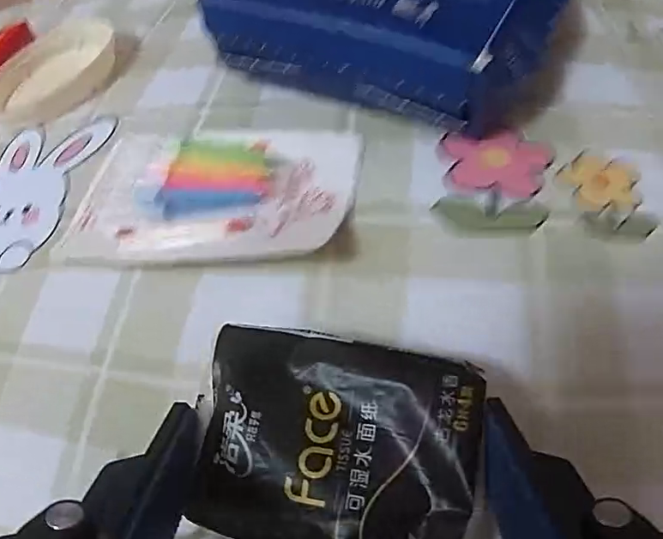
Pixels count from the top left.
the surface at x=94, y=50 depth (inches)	11.1
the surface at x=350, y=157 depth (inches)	7.5
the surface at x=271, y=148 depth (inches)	7.8
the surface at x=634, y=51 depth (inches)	8.4
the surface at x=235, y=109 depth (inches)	8.6
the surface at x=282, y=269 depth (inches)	6.5
